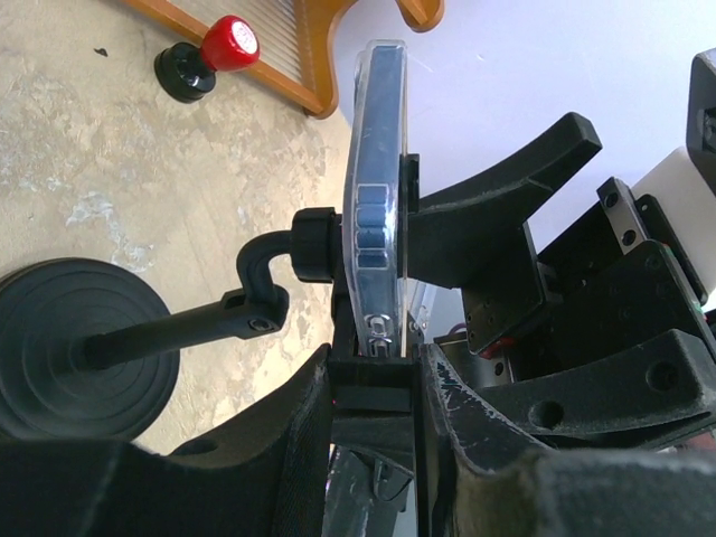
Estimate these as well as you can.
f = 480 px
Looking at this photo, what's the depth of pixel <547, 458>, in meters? 0.032 m
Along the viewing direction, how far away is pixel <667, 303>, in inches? 5.4 in
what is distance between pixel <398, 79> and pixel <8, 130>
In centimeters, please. 26.1 cm
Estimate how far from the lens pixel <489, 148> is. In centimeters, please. 63.5 cm
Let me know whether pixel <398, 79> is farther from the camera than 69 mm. yes
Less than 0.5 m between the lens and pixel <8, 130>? yes
